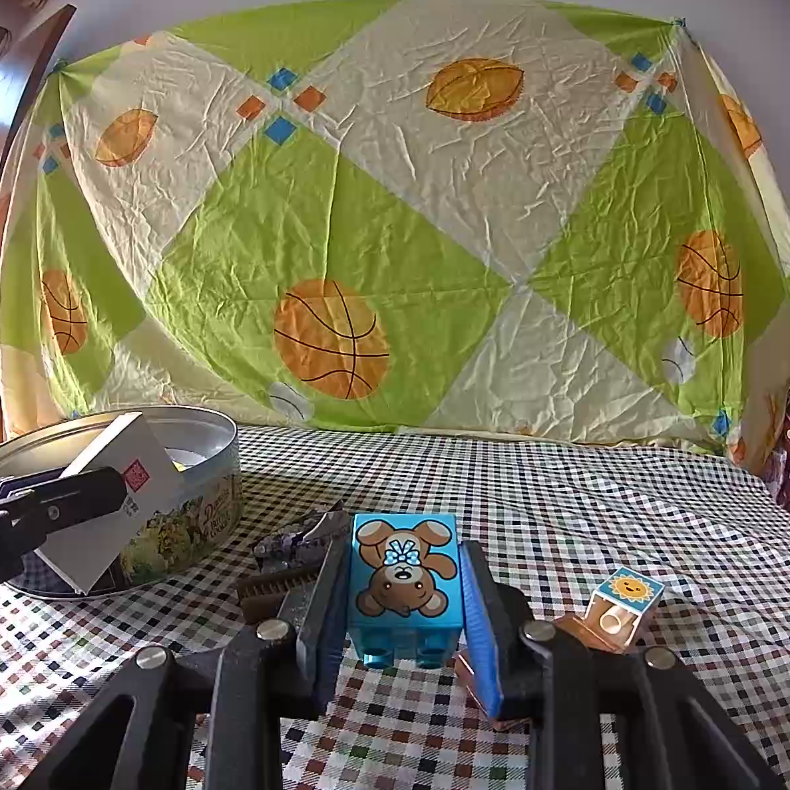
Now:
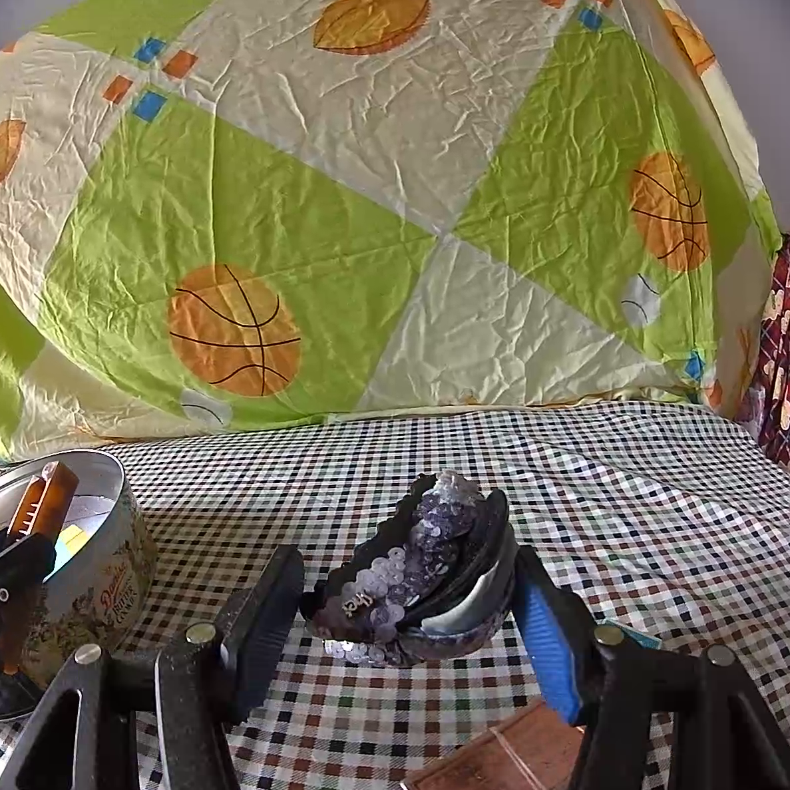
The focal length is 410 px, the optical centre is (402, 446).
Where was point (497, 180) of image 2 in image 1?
[567, 244]
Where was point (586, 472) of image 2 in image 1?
[615, 493]
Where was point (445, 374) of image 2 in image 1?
[506, 404]
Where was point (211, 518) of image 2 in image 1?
[295, 483]
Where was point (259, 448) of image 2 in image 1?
[337, 442]
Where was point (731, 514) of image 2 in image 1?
[735, 535]
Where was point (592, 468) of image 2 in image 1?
[621, 490]
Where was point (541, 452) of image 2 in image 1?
[580, 475]
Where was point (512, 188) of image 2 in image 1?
[579, 252]
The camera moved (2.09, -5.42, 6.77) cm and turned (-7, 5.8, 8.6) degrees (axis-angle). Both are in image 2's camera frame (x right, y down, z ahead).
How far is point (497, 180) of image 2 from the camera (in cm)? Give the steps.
Same point in image 1: (567, 244)
Lens distortion: too large to triangulate
Depth ≈ 36.8 cm
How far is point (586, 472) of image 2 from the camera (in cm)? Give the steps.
Same point in image 1: (615, 493)
Lens distortion: too large to triangulate
Depth ≈ 34.4 cm
